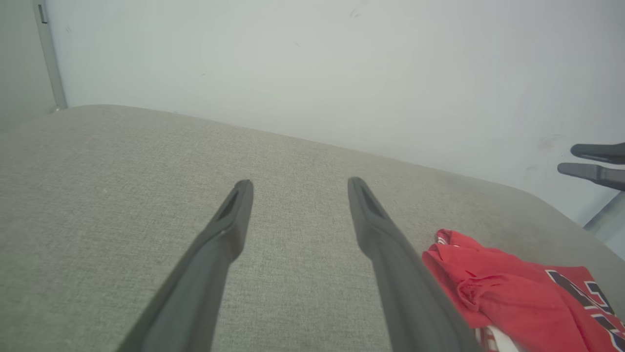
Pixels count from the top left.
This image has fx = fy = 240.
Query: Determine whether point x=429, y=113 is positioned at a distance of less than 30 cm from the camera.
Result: No
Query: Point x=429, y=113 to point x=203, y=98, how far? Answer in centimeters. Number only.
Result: 61.1
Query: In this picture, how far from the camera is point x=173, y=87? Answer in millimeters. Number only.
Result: 599
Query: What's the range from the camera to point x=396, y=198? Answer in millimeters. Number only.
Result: 367
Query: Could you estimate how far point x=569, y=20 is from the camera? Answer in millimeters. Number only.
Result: 565
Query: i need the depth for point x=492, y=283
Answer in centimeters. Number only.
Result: 20.7
